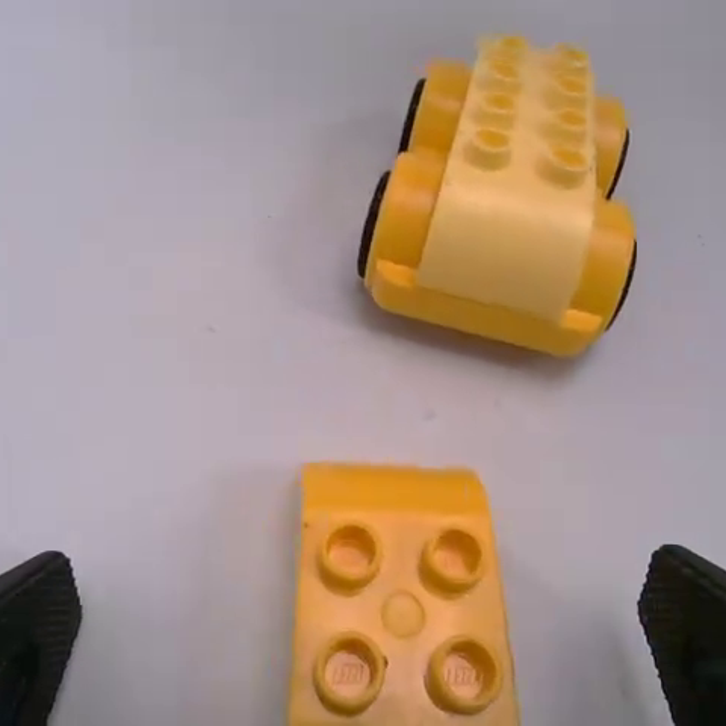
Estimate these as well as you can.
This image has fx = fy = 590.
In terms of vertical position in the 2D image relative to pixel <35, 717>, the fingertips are further up.
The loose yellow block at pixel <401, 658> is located 15 mm from the end effector's fingertips.
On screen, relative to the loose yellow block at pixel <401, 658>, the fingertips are higher.
